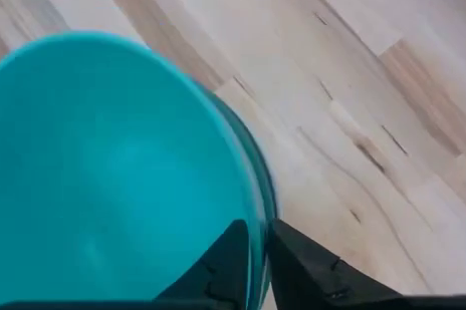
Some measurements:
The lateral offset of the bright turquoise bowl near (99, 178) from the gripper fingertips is 3 inches to the left.
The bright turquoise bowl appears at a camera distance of 6 inches.
